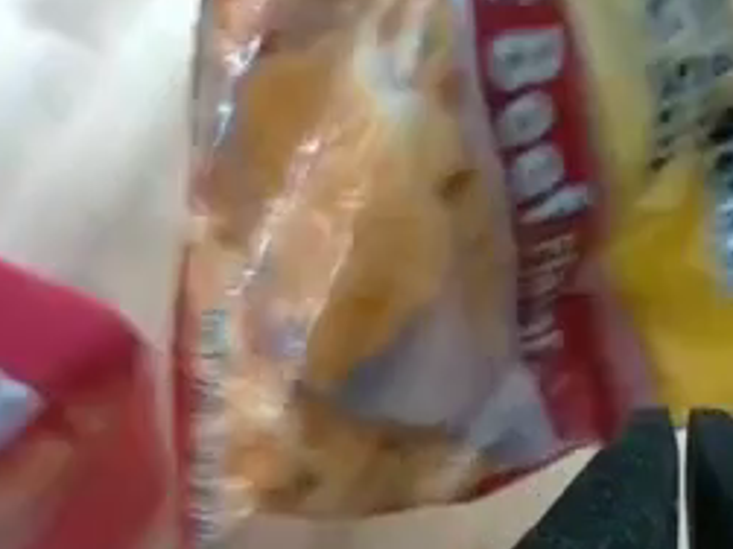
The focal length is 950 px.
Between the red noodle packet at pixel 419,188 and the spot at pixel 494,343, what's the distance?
Approximately 2.4 cm
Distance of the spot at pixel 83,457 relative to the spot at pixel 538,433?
Approximately 12.0 cm
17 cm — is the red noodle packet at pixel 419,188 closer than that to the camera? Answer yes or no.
Yes
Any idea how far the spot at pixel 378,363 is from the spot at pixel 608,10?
Approximately 5.2 cm
